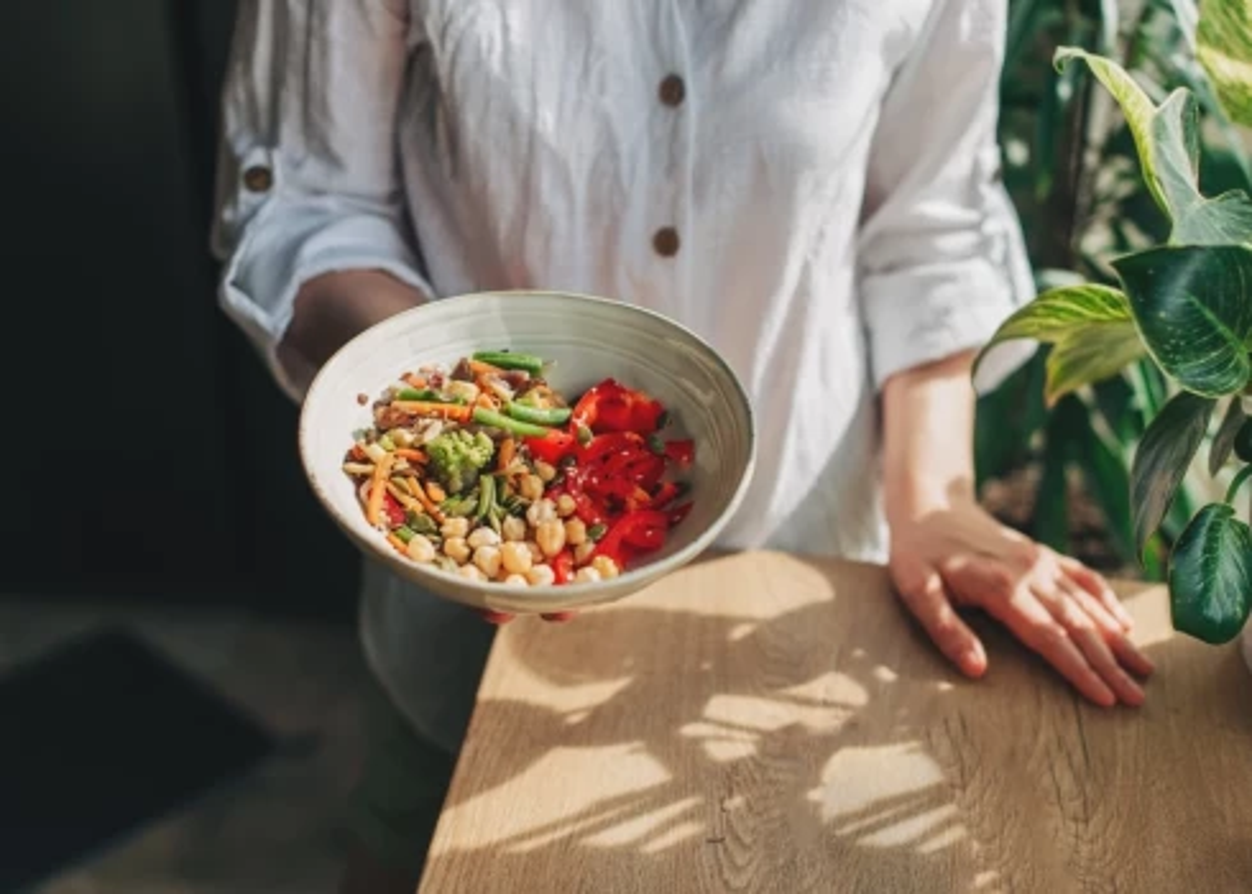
Q: Not the length, the width: how wide is the shredded carrot seen at column 435, row 409?
A: 0.6 cm
Q: How long is the white bowl seen at column 571, row 374 at its longest point?
A) 5.8 cm B) 11.3 cm C) 21.7 cm
A: C
Q: Length of the bowl rim (longest side)?
A) 19.1 cm B) 31.4 cm C) 51.3 cm
A: A
Q: Looking at this photo, what's the depth of the shirt cuff seen at column 297, row 261?
A) 502.3 cm B) 57.1 cm C) 243.3 cm D) 117.8 cm
A: D
